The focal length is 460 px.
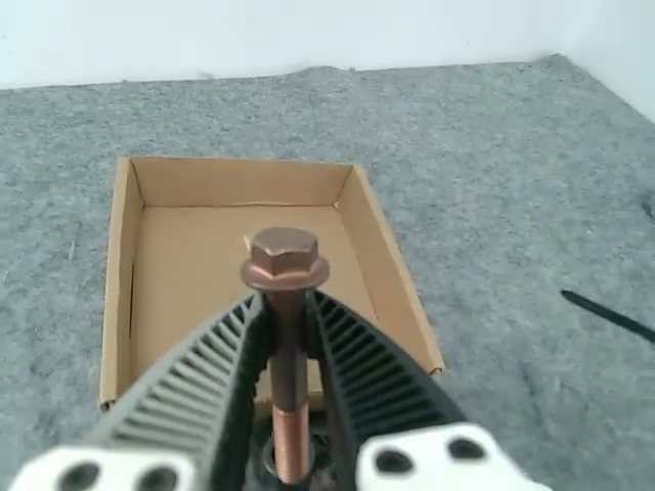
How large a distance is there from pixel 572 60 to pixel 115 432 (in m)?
0.746

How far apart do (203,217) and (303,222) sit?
0.066 meters

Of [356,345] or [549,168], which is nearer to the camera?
[356,345]

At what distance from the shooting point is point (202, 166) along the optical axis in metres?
0.279

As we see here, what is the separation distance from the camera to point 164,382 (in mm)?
87

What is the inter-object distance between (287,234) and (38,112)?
32.3cm

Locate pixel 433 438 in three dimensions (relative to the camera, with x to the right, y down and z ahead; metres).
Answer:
(0.017, 0.030, 0.072)

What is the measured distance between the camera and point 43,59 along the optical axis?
0.347 metres

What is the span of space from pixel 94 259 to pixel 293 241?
0.663 feet

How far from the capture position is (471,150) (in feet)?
1.399

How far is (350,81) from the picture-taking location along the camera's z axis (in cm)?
46.9

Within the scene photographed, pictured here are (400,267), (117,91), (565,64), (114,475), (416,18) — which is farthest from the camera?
(565,64)

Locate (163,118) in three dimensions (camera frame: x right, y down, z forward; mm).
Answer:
(-128, -102, 365)

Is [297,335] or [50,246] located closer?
[297,335]

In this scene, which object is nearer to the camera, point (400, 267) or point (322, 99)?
point (400, 267)

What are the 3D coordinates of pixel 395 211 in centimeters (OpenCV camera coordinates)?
(5.2, -2.8, 34.5)

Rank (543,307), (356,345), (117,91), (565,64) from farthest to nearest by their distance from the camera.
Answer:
1. (565,64)
2. (117,91)
3. (543,307)
4. (356,345)

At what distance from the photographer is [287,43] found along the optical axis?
43.3 centimetres

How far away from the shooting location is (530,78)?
22.48 inches

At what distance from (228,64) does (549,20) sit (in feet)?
1.369

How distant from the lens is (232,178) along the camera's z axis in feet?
0.956

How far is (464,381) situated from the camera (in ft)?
0.842

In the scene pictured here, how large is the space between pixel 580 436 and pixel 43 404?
10.54 inches
